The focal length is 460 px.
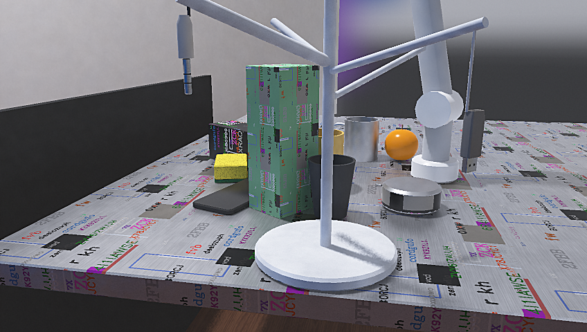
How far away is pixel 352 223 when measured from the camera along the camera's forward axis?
0.575 m

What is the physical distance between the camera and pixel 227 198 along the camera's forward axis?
68.6cm

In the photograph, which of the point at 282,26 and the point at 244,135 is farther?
the point at 244,135

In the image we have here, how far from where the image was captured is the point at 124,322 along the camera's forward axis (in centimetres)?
111.5

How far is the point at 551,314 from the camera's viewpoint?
16.01 inches

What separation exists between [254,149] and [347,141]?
0.349 metres

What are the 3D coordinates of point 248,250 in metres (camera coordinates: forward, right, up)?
(0.534, -0.052, -0.098)

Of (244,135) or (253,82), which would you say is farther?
(244,135)

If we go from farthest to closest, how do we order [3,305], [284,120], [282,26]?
[3,305], [284,120], [282,26]

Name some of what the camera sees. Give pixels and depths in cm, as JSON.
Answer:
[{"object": "mug", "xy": [360, 137], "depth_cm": 92.5}, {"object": "phone", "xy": [226, 199], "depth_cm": 68.2}, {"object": "box", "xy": [282, 135], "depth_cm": 60.1}, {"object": "plug", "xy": [185, 48], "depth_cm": 37.4}]

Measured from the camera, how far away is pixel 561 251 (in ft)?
1.742

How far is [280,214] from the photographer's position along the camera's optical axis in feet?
2.052

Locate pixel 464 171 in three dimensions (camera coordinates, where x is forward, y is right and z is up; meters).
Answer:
(0.346, 0.129, -0.004)

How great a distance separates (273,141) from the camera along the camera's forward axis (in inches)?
23.96

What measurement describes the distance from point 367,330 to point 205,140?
83.4cm

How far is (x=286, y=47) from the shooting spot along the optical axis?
0.427m

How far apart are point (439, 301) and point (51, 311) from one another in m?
0.744

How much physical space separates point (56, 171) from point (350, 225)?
23.17 inches
